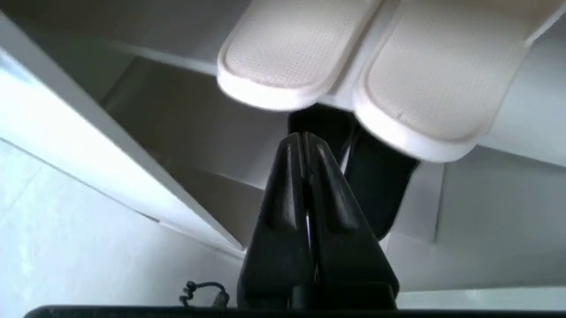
So how far away from us is the spot at pixel (94, 273) in this picture?
1. 159.6 centimetres
2. 80.0 centimetres
-> 2
Can you tell me which is farther away, the spot at pixel (90, 246) or the spot at pixel (264, 14)?
1. the spot at pixel (90, 246)
2. the spot at pixel (264, 14)
-> 1
how far the spot at pixel (206, 274) from the spot at pixel (382, 38)
1. 36.8 centimetres
2. 73.3 centimetres
3. 146.2 centimetres
-> 2
At what distance from the camera does the spot at pixel (19, 291) appear?
1. 138.6 centimetres
2. 81.0 centimetres
3. 237.1 centimetres
4. 405.6 centimetres
-> 2
Estimate depth: the spot at pixel (206, 274).
1. 38.3 centimetres
2. 151.2 centimetres
3. 300.7 centimetres
4. 76.1 centimetres
-> 4
Estimate how far from the lens the spot at pixel (382, 38) is.
1. 20.7 centimetres
2. 32.9 centimetres
-> 1
i need the depth for the spot at pixel (535, 129)
1. 28.8 centimetres
2. 46.1 centimetres
3. 18.0 centimetres
4. 73.9 centimetres
-> 3
